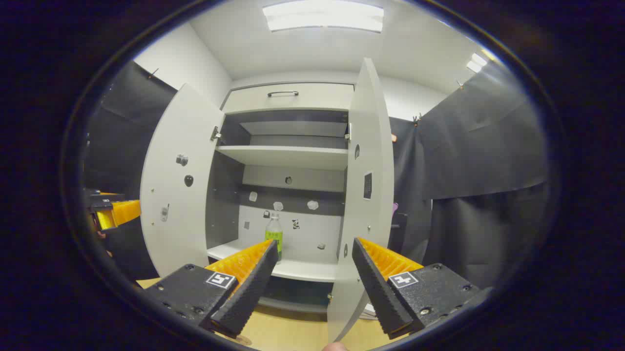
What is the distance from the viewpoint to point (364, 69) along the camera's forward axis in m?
0.22

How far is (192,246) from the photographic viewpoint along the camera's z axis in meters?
0.35

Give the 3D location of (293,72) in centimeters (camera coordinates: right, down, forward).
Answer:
(-28.6, -171.0, 169.8)

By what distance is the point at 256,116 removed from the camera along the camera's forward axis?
54.8cm

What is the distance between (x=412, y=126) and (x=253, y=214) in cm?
133.1

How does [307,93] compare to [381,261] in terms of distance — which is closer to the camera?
[381,261]

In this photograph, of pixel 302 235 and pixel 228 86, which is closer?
pixel 302 235

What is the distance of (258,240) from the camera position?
0.71m

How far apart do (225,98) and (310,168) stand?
0.55 m

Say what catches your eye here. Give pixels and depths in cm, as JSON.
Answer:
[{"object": "bottle", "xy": [275, 233], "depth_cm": 48.1}]

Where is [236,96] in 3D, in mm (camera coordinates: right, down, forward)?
(-330, -402, 517)

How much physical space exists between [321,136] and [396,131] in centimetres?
66.3

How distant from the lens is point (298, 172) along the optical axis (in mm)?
743

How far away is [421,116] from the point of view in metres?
0.93

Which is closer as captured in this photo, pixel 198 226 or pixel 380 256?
pixel 380 256

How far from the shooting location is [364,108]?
0.26m

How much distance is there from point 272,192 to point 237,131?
1.224 ft

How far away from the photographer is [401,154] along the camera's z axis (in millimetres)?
968
